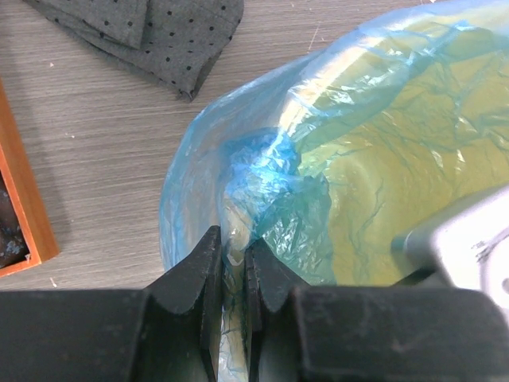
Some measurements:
Query: how much distance between gripper fingers and the dark grey dotted cloth at 162,37
(Unit: centimetres)
Result: Approximately 25.2 cm.
Query: teleop check: sideways distance from claw to the trash bag at 420,114, in centimetres?
Result: 12.8 cm to the right.
Query: Would the trash bag at 420,114 remain out ahead of the end effector after it moves 5 cm forward?
Result: Yes.
